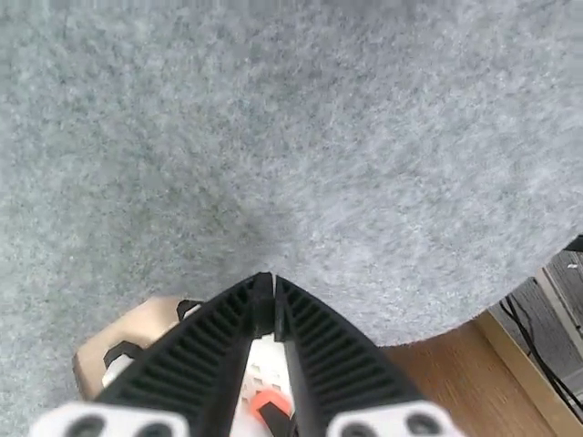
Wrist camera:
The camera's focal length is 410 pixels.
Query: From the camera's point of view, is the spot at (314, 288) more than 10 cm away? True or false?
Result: True
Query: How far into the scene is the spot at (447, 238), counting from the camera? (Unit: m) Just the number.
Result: 0.199
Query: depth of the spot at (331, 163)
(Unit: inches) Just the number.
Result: 7.5
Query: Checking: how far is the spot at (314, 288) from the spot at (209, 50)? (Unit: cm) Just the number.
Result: 12.4
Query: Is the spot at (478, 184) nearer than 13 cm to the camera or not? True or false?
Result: False
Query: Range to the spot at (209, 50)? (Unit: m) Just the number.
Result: 0.177
